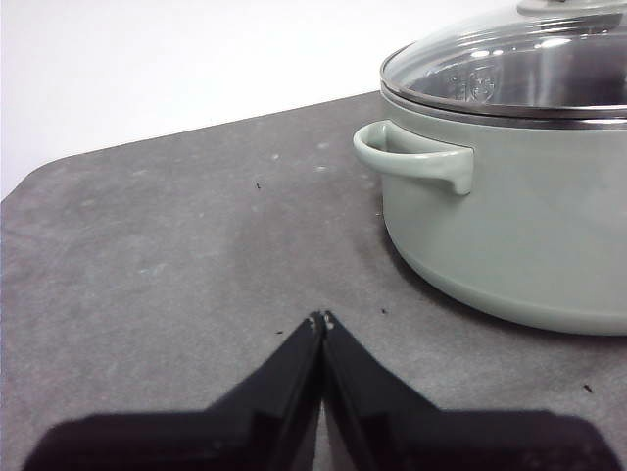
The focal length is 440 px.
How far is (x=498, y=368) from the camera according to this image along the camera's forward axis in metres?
0.252

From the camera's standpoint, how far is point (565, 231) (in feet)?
0.685

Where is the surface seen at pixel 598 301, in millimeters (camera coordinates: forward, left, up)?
(222, -138, -33)

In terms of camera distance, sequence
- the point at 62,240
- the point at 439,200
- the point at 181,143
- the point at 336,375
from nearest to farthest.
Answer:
the point at 336,375 → the point at 439,200 → the point at 62,240 → the point at 181,143

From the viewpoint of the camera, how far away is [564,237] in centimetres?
21.1

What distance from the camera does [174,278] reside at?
1.255ft

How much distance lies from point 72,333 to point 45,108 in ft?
1.622

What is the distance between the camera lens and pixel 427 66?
1.095 ft

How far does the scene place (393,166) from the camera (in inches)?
8.78

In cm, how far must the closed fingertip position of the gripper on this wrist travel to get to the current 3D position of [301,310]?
19.1

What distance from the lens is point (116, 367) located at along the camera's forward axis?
302 millimetres

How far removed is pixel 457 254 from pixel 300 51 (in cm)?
57.2

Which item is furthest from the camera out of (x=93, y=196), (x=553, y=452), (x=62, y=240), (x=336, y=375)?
(x=93, y=196)

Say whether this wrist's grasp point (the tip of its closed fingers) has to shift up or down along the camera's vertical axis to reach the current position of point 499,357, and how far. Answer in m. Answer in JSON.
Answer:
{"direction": "down", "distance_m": 0.043}

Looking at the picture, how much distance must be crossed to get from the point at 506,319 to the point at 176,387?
8.08 inches

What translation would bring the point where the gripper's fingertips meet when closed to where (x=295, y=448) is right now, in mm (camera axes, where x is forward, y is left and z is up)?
(-45, 5, -15)

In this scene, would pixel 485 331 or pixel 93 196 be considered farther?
pixel 93 196

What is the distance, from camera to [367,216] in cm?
41.7

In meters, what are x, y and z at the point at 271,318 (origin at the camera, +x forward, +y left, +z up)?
(0.319, 0.035, -0.059)

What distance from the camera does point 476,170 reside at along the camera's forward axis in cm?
21.8

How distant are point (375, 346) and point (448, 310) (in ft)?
0.185

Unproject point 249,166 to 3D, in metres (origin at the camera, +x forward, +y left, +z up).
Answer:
(0.570, 0.092, 0.089)

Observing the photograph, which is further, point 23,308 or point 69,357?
point 23,308

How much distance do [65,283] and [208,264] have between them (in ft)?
0.432

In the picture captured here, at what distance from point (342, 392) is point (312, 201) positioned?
14.91 inches

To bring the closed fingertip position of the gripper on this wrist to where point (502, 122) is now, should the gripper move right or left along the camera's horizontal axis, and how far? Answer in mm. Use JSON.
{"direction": "right", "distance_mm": 82}

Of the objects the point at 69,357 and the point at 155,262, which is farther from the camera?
the point at 155,262
